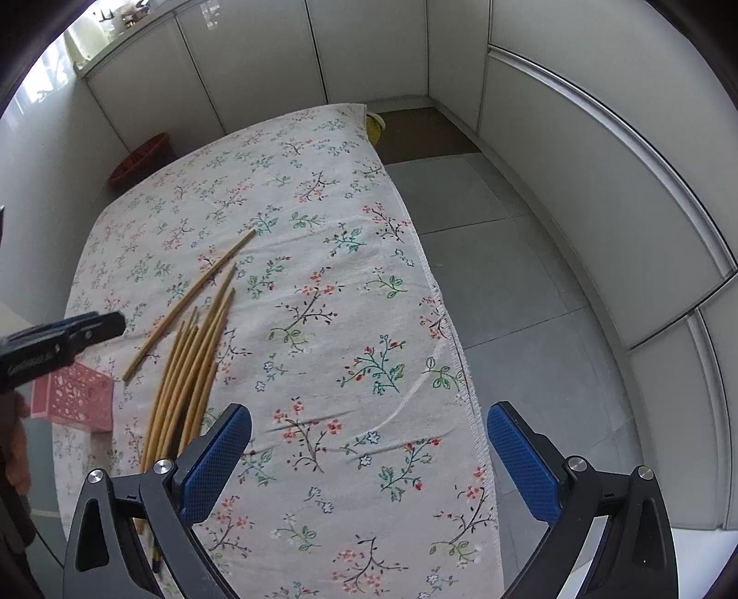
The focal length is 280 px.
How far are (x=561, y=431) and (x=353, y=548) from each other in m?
0.491

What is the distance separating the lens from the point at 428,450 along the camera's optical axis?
182 millimetres

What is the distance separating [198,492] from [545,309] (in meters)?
0.661

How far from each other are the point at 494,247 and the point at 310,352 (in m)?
0.568

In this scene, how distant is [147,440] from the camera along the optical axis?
198 millimetres

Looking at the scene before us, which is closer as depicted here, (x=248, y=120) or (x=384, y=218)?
(x=384, y=218)

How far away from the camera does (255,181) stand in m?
0.326

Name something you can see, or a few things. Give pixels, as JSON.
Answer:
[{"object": "bright window", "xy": [51, 68]}]

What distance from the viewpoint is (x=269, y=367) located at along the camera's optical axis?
0.223m

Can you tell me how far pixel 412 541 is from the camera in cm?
15.5

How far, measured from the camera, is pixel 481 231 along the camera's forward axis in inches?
25.41

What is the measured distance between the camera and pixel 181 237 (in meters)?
0.304

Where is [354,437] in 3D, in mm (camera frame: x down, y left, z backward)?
(81, 12, -193)

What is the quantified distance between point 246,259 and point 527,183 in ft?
2.248

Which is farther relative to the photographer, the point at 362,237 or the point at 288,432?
the point at 362,237

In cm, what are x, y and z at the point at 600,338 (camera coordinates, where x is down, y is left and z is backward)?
(3.4, -53.6, -50.2)

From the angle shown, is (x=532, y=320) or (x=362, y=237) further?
(x=532, y=320)

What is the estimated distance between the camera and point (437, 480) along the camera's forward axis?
0.566ft
